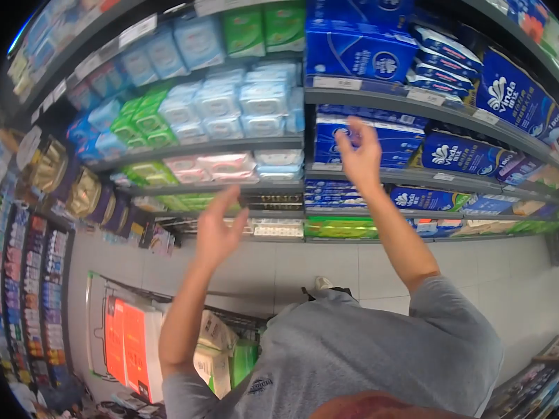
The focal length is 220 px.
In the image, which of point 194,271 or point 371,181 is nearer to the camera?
point 194,271

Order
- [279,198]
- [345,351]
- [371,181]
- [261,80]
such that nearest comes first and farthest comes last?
[345,351] < [371,181] < [261,80] < [279,198]

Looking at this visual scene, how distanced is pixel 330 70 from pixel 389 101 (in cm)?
17.6

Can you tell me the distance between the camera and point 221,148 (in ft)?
2.156

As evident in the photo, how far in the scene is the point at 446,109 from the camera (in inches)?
14.80

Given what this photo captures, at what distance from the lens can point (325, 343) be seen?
27.3cm

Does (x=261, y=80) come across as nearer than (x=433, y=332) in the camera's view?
No

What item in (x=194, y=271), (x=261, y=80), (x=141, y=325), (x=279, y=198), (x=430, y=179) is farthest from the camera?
(x=279, y=198)

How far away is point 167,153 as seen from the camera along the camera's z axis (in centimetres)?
67.7

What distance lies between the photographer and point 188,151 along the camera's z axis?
2.206ft

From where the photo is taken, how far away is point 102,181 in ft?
2.521

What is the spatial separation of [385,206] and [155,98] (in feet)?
2.214

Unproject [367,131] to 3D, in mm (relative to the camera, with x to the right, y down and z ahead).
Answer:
(157, -144, 351)

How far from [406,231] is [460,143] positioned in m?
0.504

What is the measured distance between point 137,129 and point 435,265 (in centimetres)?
84.9

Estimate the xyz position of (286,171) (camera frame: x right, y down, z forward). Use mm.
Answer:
(23, -132, 748)

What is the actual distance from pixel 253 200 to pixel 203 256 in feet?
2.372

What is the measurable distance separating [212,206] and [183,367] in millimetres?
296

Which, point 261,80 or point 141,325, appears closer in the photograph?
point 261,80

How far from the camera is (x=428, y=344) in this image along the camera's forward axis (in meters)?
0.166

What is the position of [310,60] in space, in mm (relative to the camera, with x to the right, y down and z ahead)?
(56, -292, 345)

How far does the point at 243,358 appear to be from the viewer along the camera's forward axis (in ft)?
2.078

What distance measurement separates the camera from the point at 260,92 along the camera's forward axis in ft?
1.474
